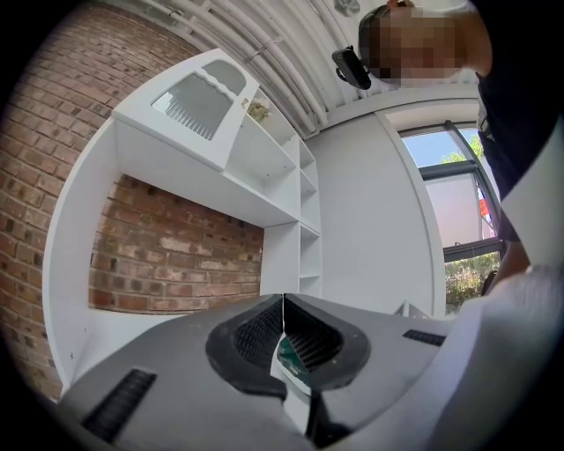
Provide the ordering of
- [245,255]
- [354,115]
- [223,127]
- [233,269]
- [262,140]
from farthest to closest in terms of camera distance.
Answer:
1. [354,115]
2. [245,255]
3. [233,269]
4. [262,140]
5. [223,127]

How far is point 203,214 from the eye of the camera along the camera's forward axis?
0.581 metres

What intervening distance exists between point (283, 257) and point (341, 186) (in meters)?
0.982

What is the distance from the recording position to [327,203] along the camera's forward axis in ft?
4.144

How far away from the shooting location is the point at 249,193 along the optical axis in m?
0.432

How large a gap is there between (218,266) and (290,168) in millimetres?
676

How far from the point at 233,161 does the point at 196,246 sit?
0.482m

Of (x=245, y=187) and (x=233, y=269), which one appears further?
(x=233, y=269)

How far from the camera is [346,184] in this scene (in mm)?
1201

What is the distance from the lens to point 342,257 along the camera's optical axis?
1.045 metres

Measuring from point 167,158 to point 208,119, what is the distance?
164mm

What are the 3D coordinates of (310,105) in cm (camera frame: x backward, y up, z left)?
(-110.8, 126.5, -29.0)

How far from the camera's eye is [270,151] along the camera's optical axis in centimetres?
64.9

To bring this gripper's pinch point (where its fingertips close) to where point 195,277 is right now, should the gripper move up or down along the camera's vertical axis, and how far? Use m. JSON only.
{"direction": "down", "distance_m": 0.176}

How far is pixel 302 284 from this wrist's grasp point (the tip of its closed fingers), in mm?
818

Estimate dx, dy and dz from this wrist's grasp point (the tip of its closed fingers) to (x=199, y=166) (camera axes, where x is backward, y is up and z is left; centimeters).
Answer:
(-19.1, 20.9, 22.8)

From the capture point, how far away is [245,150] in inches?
24.89

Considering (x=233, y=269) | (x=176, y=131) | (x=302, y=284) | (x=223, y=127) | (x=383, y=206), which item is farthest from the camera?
(x=383, y=206)

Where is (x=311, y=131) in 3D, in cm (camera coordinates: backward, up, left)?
(-141.7, 114.5, -34.8)

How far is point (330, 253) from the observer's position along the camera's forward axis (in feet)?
3.653

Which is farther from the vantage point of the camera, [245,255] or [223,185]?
[245,255]

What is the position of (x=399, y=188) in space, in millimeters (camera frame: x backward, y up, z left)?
(-903, 308, -995)

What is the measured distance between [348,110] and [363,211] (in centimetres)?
139.6

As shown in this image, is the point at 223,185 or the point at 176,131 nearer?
the point at 176,131

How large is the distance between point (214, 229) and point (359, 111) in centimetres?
204.9

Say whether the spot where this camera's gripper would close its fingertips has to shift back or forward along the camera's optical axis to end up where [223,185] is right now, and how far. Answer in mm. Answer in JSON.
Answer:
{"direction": "forward", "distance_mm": 277}

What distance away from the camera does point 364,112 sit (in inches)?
48.12
